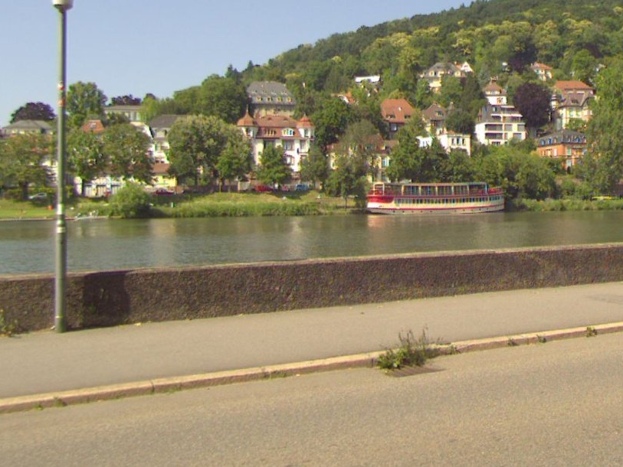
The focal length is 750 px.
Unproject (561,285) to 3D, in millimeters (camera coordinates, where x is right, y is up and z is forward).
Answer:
(3636, -733, 10670)

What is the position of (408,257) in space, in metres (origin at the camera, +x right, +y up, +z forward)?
(1.39, -0.33, 10.62)

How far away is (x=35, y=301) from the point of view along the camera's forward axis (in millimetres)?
8760

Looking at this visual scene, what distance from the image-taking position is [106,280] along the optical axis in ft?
29.7

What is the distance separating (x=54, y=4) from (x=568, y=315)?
657cm

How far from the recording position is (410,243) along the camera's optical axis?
11.0 m

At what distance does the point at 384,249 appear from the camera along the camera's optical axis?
1045cm

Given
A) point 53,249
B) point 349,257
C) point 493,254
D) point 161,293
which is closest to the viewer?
point 53,249

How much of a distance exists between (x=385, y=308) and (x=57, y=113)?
4.29 metres

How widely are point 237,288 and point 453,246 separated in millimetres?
3219

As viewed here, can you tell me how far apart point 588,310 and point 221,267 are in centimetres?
445

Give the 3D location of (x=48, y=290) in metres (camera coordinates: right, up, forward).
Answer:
(-2.85, -0.59, 8.88)

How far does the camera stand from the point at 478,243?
36.3 feet

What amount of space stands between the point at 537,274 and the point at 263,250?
443 cm

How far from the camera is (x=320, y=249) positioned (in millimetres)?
10280

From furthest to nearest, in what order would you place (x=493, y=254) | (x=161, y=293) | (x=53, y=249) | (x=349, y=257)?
(x=493, y=254), (x=349, y=257), (x=161, y=293), (x=53, y=249)

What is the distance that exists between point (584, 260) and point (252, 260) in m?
5.59

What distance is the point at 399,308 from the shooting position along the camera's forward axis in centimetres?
909

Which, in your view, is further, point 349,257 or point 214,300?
point 349,257

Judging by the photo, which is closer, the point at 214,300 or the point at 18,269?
the point at 18,269

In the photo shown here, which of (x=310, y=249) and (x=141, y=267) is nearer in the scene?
(x=141, y=267)

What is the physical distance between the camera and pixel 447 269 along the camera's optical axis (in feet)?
35.6

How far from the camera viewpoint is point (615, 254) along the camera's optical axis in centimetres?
1215
